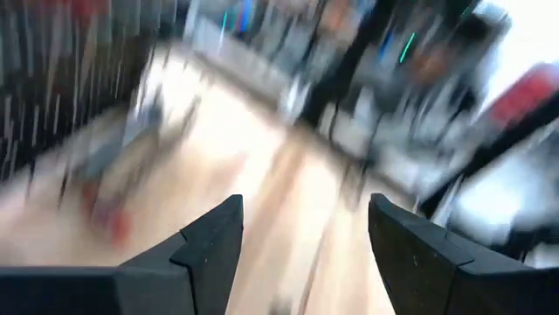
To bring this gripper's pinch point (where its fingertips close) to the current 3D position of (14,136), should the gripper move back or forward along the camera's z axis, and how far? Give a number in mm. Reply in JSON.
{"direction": "forward", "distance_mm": 141}

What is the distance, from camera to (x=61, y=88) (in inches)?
10.99

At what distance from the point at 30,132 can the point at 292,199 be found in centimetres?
36.2

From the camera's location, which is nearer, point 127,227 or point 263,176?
point 127,227

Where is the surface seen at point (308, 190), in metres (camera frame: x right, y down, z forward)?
(0.052, 0.058, 0.542)

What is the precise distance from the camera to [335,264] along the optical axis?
0.44m

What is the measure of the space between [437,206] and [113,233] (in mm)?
657

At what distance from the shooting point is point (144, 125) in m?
0.44

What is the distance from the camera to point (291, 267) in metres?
0.40

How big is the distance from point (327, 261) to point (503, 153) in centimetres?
44.1

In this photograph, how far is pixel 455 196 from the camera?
0.64m

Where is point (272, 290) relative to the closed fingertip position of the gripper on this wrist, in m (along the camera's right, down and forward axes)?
(-0.022, 0.147, 0.250)

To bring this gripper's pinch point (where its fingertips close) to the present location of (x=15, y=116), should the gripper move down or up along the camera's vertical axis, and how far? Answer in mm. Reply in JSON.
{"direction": "up", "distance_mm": 56}

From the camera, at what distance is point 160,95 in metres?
0.52

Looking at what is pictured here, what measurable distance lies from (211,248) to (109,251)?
0.964 feet

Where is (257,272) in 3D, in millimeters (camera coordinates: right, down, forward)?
(-31, 146, 367)

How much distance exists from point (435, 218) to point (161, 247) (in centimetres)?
70.8

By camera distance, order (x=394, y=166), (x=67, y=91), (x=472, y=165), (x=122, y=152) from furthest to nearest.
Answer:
1. (x=394, y=166)
2. (x=472, y=165)
3. (x=122, y=152)
4. (x=67, y=91)

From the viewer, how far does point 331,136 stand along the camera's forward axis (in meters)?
0.70

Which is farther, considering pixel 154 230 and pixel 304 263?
pixel 304 263

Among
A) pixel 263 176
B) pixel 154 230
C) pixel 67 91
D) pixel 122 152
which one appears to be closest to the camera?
pixel 67 91

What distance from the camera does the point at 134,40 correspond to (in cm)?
36.1

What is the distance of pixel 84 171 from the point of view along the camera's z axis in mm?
334

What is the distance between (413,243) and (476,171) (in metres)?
0.66

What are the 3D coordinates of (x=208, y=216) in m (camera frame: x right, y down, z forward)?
(-0.022, 0.017, 0.084)

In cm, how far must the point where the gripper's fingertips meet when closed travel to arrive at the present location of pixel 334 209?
44.5

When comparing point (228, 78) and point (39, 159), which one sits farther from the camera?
point (228, 78)
